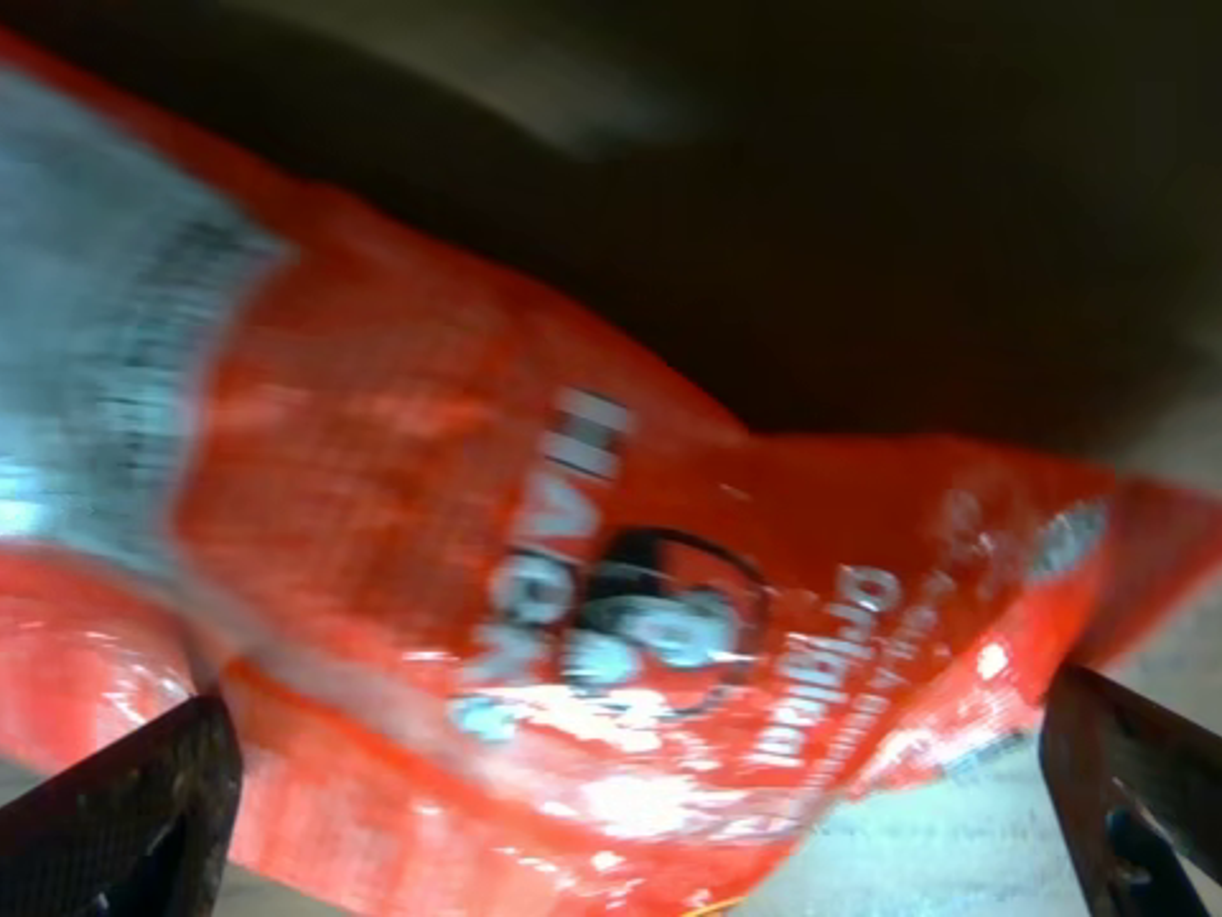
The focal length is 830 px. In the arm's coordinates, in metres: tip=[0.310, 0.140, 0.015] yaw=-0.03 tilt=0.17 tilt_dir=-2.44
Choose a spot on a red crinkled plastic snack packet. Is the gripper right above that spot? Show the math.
Red crinkled plastic snack packet: at (250, 447)
Spot straight below the gripper: (616, 758)
Error right in the image ≈ -0.033 m
Error up in the image ≈ 0.040 m
Image right, in the arm's axes = (cos(yaw), sin(yaw)) = (cos(-0.03), sin(-0.03)) = (1.000, -0.030)
Image up, in the arm's axes = (-sin(yaw), cos(yaw)) = (0.030, 1.000)
Move = error right × image right + error up × image up = -0.033 × (1.000, -0.030) + 0.040 × (0.030, 1.000) = (-0.032, 0.041) m
New position = tip + move = (0.310, 0.140) + (-0.032, 0.041) = (0.278, 0.181) m
Length of the move = √((-0.032)² + 0.041²) = 0.052 m
Lined up (within 0.02 m)? 0.052 ≥ 0.02, so no
